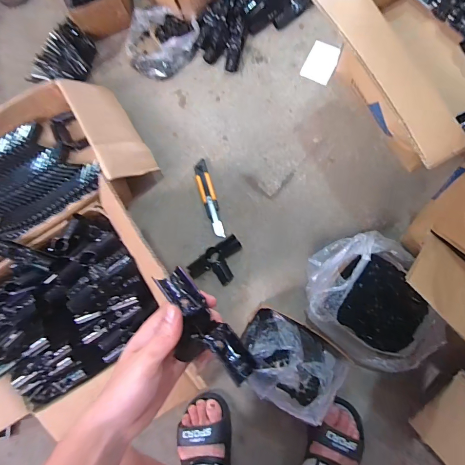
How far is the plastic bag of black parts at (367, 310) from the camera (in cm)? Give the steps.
Edge pixels: (377, 230), (377, 371)
True size ≈ 27.6 cm
Size in pixels = 371 − 230 = 141 px
Focal length ≈ 340 px
Distance = focal length × true size ÷ size in pixels = 340 × 27.6 ÷ 141 = 66.6 cm
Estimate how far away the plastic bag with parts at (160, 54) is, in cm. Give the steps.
Edge pixels: (162, 6), (162, 80)
True size ≈ 18.4 cm
Size in pixels = 80 − 6 = 74 px
Distance = focal length × true size ÷ size in pixels = 340 × 18.4 ÷ 74 = 84.5 cm
